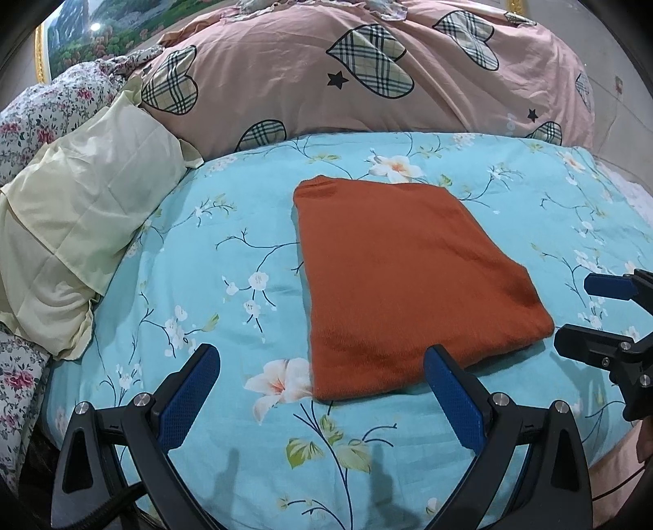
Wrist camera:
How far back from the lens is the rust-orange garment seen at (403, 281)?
approx. 23.8 cm

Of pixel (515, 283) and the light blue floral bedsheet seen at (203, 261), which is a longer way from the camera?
the light blue floral bedsheet seen at (203, 261)

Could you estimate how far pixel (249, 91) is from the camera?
approx. 45.6 cm

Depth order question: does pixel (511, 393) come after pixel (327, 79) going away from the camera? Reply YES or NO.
NO

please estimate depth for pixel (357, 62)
approx. 40.2 cm

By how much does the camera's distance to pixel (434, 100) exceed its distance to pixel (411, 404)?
approx. 27.0 cm

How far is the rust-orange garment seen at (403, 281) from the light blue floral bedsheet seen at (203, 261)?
approx. 28.7 cm

